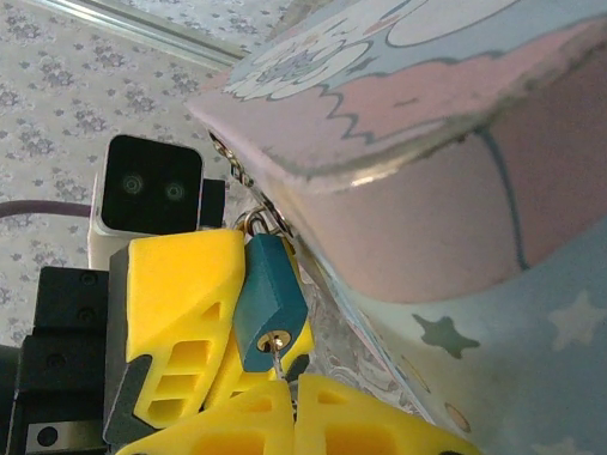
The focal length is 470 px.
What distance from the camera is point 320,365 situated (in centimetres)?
32.2

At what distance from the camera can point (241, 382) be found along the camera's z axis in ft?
0.437

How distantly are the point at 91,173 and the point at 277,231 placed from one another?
699mm

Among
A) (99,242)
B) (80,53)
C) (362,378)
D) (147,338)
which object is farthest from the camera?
(80,53)

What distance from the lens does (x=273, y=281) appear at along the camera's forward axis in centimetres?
10.9

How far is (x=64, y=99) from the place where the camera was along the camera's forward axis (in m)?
0.724

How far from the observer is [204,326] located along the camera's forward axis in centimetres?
11.7

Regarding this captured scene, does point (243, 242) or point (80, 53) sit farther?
point (80, 53)

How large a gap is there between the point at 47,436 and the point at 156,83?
28.70 inches

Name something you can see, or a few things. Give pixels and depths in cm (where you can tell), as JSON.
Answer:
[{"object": "tin", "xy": [467, 202]}, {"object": "key", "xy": [269, 361], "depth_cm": 11.8}]

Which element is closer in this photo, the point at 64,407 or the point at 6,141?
the point at 64,407

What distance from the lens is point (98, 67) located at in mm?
751

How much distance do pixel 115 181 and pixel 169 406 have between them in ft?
0.333

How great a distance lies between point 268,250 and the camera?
4.47 inches

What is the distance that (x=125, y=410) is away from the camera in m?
0.125

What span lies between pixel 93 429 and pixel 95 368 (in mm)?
20

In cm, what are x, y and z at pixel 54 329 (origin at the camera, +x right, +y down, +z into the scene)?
(-8.7, 3.6, 16.0)

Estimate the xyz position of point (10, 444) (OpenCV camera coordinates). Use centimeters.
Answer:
(-9.3, 6.9, 14.4)
